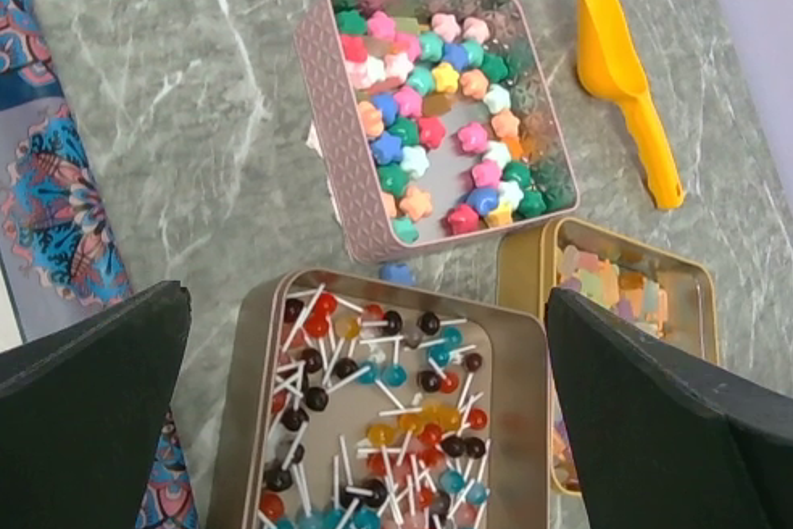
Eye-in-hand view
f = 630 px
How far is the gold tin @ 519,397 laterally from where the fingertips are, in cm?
8.8 cm to the right

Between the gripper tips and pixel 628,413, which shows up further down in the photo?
pixel 628,413

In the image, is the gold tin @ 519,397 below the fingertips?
yes

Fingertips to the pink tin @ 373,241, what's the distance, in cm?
23.1 cm

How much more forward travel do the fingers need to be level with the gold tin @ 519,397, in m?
0.094 m

